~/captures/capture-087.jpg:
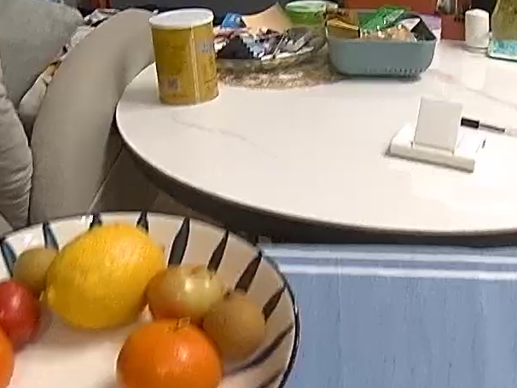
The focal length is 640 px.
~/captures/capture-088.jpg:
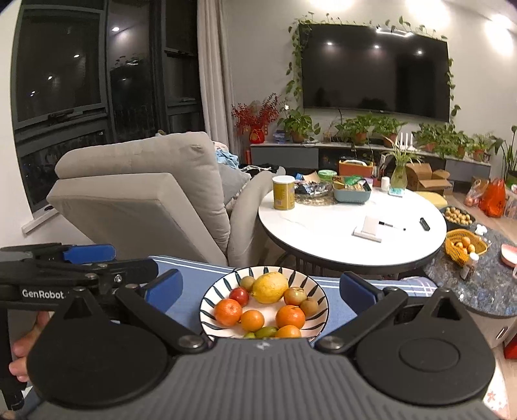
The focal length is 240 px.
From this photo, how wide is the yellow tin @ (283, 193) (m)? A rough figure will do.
about 0.08 m
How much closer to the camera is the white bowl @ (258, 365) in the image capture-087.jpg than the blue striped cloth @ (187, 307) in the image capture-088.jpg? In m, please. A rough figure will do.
0.10 m
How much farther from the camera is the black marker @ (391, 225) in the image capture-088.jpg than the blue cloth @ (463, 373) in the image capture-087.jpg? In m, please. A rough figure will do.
0.50 m
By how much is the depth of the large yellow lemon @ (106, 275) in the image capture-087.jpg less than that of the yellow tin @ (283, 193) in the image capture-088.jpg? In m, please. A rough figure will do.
0.63 m
